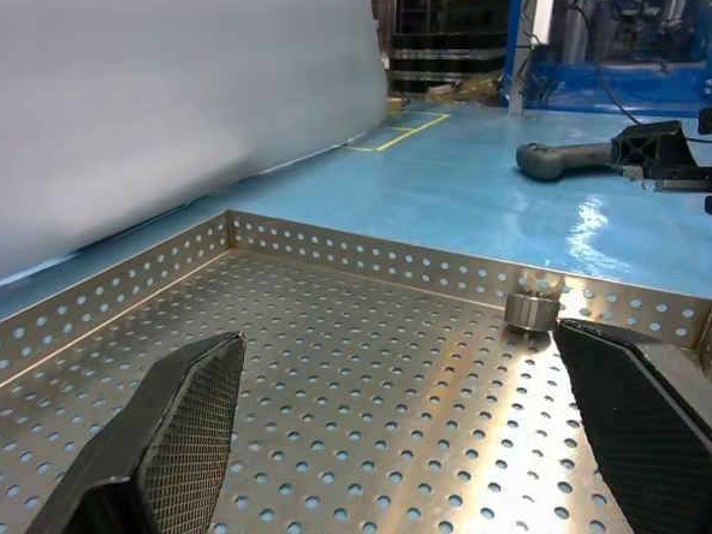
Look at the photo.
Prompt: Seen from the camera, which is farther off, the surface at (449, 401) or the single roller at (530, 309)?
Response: single roller at (530, 309)

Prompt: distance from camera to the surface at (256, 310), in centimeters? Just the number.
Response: 38

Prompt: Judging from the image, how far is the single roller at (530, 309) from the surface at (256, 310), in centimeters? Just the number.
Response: 21

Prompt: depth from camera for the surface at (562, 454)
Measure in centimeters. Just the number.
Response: 25

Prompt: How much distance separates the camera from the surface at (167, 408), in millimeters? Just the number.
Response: 70

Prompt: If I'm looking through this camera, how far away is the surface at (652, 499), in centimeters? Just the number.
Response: 7

